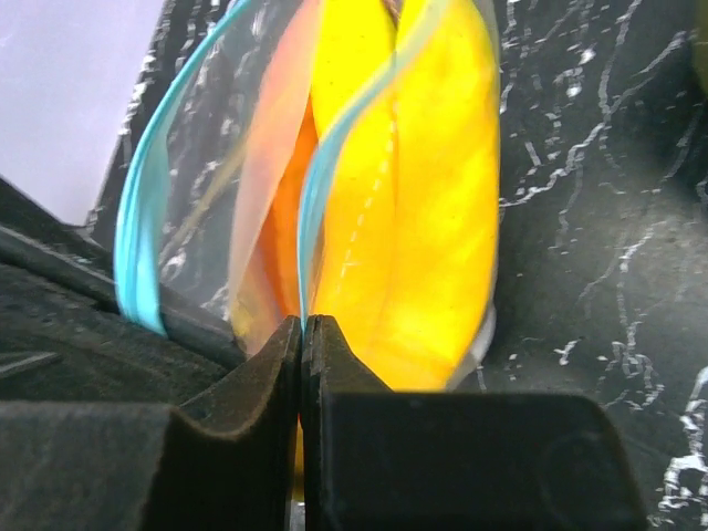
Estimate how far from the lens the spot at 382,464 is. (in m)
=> 0.032 m
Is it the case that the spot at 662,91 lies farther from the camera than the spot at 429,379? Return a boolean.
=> true
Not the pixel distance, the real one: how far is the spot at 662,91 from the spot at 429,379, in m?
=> 0.225 m
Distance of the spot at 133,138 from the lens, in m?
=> 0.522 m
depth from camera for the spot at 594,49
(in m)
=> 0.304 m
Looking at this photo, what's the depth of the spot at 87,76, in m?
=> 0.524 m
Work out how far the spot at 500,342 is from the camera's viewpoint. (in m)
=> 0.316 m
